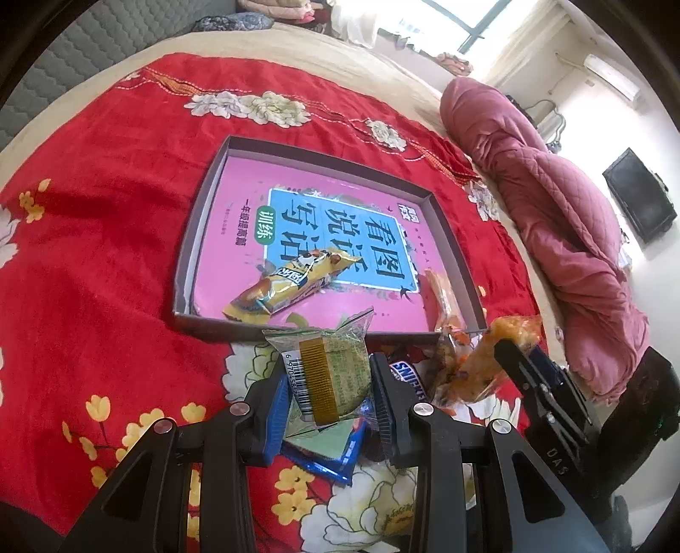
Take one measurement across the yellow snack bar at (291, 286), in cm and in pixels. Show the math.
Actual span ≈ 3.0 cm
Endpoints: (280, 267), (300, 299)
Span in pixels = √((300 - 280)² + (299 - 267)²) = 38 px
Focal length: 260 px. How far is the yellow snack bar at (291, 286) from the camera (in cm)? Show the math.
Depth = focal length × actual span / span in pixels = 260 × 3.0 / 38 = 20.5 cm
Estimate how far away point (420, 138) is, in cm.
49.5
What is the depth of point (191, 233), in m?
0.18
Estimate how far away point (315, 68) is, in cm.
55.3
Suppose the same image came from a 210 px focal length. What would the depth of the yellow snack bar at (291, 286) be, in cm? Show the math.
Depth = focal length × actual span / span in pixels = 210 × 3.0 / 38 = 16.6 cm
